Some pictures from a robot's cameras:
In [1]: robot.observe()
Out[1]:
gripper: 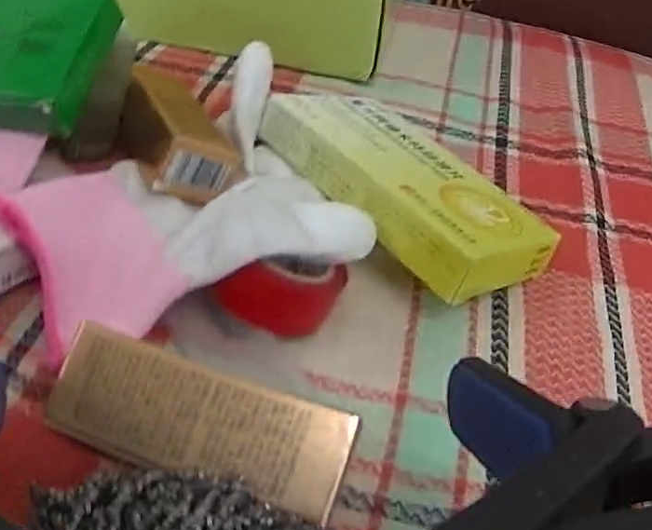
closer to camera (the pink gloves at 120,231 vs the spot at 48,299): spot at 48,299
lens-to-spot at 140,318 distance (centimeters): 20.8
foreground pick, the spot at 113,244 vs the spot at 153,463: spot at 153,463
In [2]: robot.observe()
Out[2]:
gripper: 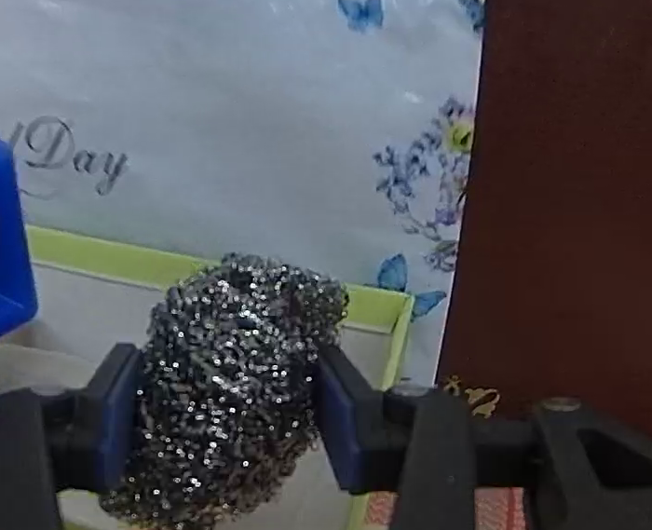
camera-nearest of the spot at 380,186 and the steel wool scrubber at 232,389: steel wool scrubber at 232,389
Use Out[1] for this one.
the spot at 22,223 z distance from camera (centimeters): 20.3
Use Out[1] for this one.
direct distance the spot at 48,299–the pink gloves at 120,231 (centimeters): 4.2
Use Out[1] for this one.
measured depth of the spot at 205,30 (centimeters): 36.4
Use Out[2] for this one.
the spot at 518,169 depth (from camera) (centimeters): 28.5
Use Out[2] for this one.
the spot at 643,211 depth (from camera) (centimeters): 28.3
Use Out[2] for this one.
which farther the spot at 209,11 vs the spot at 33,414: spot at 209,11
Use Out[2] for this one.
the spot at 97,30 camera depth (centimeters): 28.3
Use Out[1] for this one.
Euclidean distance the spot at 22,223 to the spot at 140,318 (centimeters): 4.8
